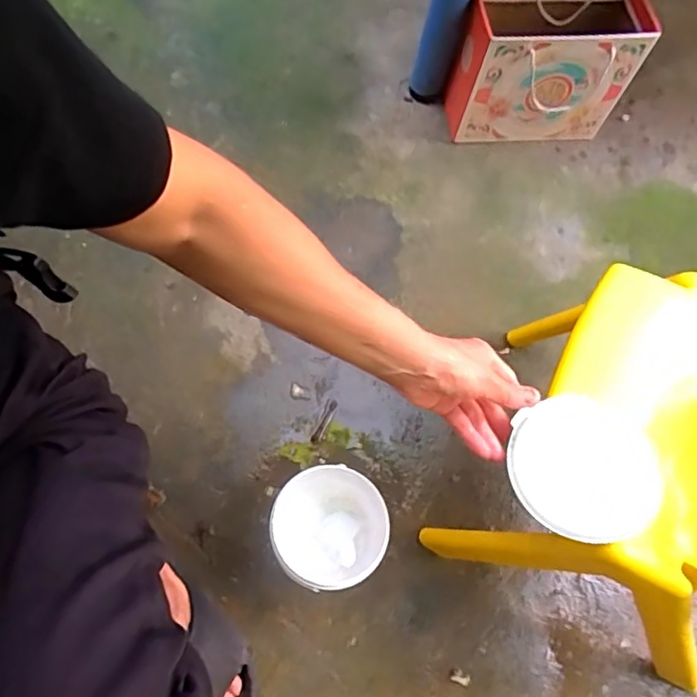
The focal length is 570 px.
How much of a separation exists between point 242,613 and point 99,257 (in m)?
0.524

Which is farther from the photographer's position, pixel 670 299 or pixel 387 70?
pixel 387 70

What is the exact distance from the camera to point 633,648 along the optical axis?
0.704 m

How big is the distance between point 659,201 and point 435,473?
0.610 m

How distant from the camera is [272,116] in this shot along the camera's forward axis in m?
0.970

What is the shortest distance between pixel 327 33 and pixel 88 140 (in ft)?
3.176

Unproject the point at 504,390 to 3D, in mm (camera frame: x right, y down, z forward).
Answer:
(130, 36, 488)

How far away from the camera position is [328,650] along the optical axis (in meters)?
0.669

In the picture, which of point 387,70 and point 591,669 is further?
point 387,70

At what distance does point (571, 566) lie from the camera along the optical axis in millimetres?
530

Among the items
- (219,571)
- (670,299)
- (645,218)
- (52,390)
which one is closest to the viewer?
(52,390)

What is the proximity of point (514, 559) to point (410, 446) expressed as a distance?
0.211 meters

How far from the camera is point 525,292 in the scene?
870 millimetres

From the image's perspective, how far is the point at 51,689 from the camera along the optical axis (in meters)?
0.264

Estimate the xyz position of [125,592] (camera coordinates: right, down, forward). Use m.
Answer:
(-0.129, 0.141, 0.323)

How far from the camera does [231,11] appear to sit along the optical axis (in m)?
1.045

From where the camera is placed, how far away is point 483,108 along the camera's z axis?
923 millimetres

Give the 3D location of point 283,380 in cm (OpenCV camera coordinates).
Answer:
(-9.0, 4.5, 78.4)

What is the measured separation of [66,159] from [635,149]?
3.354 ft

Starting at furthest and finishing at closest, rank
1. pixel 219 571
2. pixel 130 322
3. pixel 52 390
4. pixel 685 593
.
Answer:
pixel 130 322
pixel 219 571
pixel 685 593
pixel 52 390

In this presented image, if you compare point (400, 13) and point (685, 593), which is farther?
point (400, 13)

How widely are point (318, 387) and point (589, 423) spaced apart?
371 millimetres

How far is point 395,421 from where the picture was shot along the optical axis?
2.529 ft
